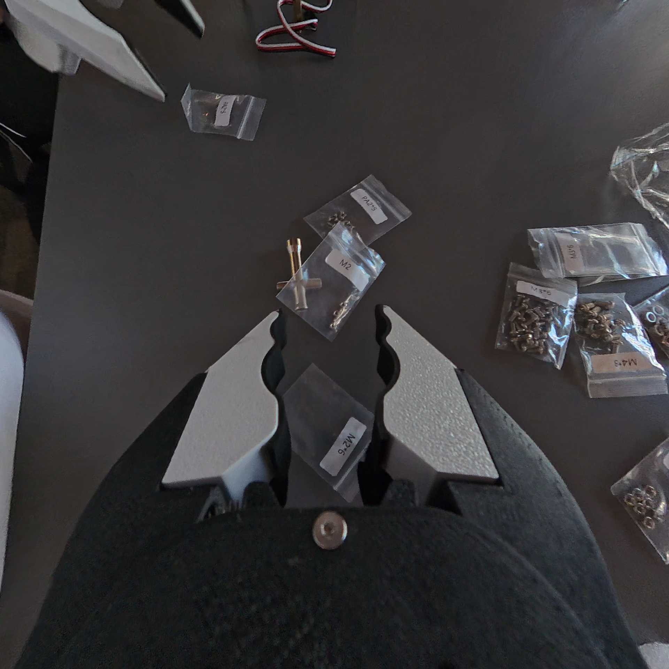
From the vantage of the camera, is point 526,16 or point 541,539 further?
point 526,16

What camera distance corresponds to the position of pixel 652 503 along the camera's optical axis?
0.473 ft

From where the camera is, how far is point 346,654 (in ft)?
0.124

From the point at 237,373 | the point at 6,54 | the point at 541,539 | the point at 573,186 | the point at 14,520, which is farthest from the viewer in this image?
the point at 6,54

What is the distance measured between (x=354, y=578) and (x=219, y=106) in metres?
0.280

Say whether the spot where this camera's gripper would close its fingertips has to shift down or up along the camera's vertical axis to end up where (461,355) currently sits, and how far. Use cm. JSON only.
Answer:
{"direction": "down", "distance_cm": 2.6}

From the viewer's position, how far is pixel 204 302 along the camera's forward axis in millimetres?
168

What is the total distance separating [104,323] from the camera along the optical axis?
0.163 metres

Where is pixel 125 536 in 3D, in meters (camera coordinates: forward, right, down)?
(0.053, -0.039, 0.038)

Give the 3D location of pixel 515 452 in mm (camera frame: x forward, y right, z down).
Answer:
(67, 44, 28)

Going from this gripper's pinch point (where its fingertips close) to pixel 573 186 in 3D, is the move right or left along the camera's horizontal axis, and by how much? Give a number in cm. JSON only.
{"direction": "right", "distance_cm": 17.0}

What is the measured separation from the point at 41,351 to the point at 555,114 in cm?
38.2

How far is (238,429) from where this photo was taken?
7.3cm

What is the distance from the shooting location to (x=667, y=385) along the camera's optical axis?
16.0 centimetres

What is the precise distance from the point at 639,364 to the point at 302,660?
0.213m

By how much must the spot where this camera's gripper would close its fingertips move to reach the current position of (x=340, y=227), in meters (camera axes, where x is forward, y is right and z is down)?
(0.017, 0.005, -0.052)

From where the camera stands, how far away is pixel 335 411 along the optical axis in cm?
15.3

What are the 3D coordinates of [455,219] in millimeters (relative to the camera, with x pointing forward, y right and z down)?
(188, 81, -77)

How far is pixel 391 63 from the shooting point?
0.225 m

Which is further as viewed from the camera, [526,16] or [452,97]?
[526,16]

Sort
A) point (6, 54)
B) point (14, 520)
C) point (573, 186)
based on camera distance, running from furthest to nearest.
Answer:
point (6, 54)
point (573, 186)
point (14, 520)

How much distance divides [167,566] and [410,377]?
0.237ft

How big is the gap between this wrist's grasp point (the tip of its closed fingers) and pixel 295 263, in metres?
0.040

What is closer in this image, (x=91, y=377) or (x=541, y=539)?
(x=541, y=539)

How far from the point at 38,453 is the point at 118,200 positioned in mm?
155

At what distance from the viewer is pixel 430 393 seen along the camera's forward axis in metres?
0.084

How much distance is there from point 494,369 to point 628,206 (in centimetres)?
15.9
